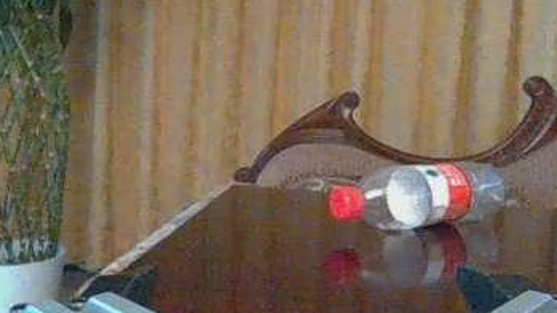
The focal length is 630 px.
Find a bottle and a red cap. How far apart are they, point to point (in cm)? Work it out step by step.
Bottle: pixel (399, 195), depth ≈ 62.8 cm
Red cap: pixel (347, 202), depth ≈ 58.3 cm
Difference in the image plane ≈ 5.8 cm
Depth difference = 62.8 - 58.3 = 4.5 cm
Distance = sqrt(difference in the image plane^2 + depth difference^2) = sqrt(5.8^2 + 4.5^2) = 7.3 cm
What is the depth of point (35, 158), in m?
2.025
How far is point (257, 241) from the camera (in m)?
0.559
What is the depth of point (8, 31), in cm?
190.1
